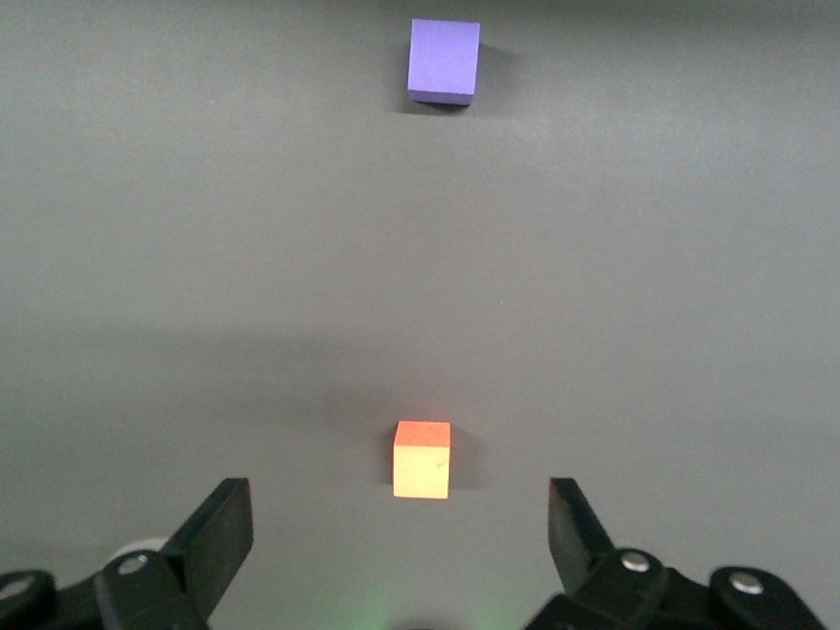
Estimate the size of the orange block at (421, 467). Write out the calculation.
Physical size ≈ 8.1 cm
Edge pixels: (421, 421), (421, 496)
Size in pixels = 496 - 421 = 75 px
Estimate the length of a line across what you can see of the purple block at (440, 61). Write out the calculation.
Physical size ≈ 6.1 cm
Edge pixels: (409, 59), (477, 64)
Size in pixels = sqrt((477 - 409)^2 + (64 - 59)^2) = 68 px
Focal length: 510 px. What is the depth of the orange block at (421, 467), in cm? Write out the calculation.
Depth = focal length * physical size / size in pixels = 510 * 8.1 / 75 = 55.1 cm
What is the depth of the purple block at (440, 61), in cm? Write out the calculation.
Depth = focal length * physical size / size in pixels = 510 * 6.1 / 68 = 45.8 cm
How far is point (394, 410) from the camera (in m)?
0.593
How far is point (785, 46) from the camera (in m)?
0.487
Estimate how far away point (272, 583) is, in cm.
65.7
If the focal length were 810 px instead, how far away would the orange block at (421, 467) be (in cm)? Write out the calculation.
Depth = focal length * physical size / size in pixels = 810 * 8.1 / 75 = 87.5 cm
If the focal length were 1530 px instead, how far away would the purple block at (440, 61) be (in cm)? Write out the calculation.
Depth = focal length * physical size / size in pixels = 1530 * 6.1 / 68 = 137.2 cm
